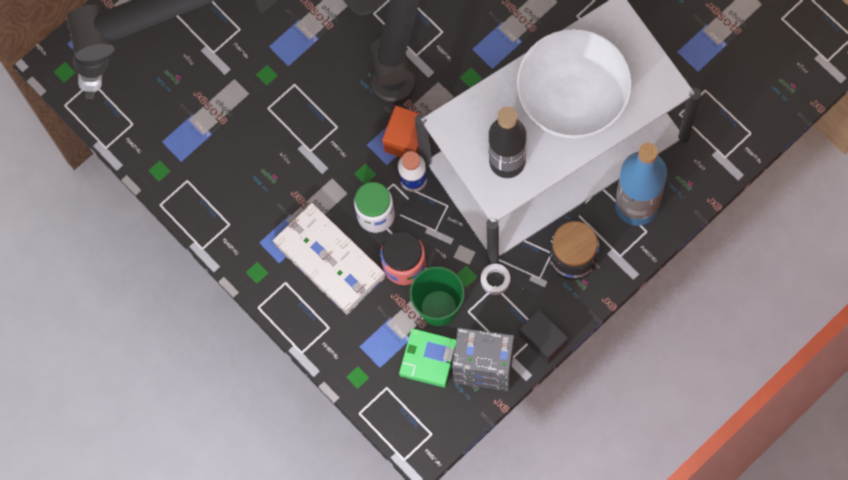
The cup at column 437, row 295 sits 368 cm from the camera.
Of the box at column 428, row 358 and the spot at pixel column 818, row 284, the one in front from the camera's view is the box at column 428, row 358.
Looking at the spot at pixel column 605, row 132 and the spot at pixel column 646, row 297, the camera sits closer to the spot at pixel column 605, row 132.
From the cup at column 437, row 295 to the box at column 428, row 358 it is 12 cm.
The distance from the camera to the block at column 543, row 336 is 360 cm.
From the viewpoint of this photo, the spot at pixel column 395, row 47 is 355 cm away.
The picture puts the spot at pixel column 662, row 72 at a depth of 353 cm.
